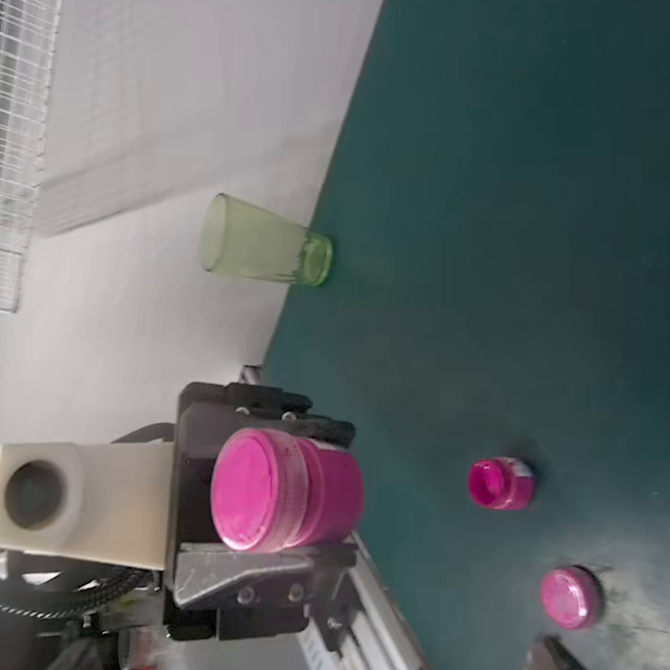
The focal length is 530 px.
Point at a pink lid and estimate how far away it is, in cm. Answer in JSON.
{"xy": [569, 588], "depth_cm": 32.6}
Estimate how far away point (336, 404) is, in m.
0.585
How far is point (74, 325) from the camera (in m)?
0.735
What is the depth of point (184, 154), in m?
0.676
